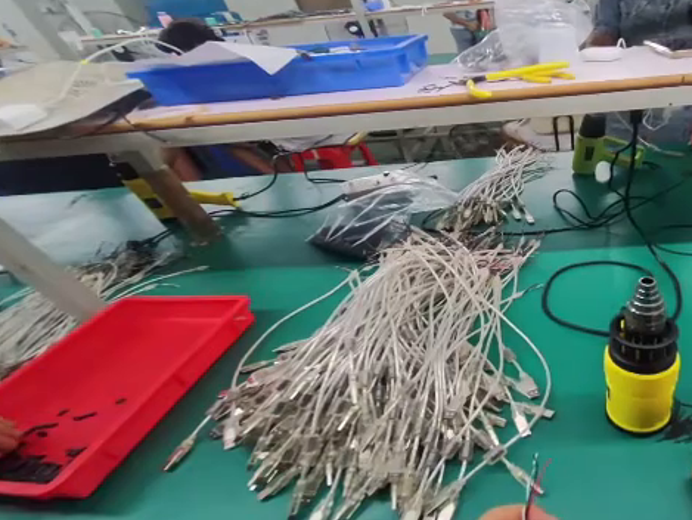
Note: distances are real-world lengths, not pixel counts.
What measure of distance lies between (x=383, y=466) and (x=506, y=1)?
29.79 inches

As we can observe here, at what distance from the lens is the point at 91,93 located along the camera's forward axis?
80.0 centimetres

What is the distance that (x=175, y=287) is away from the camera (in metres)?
1.167

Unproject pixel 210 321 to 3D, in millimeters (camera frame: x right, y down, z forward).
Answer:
(-187, 122, 861)

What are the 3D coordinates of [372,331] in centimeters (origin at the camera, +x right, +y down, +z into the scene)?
(4.3, 12.8, 67.5)

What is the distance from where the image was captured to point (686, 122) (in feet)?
3.437

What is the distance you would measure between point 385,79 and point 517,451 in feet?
2.105

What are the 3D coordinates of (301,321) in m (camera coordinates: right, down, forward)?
(-0.061, 0.138, 0.899)

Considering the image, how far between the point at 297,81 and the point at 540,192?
2.152ft

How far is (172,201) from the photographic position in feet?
4.034

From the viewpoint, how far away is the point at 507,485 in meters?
0.505

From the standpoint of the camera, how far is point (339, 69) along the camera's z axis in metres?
0.621

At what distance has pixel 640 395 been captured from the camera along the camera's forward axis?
16.57 inches

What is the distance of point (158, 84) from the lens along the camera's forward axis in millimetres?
723

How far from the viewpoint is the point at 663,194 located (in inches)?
34.03
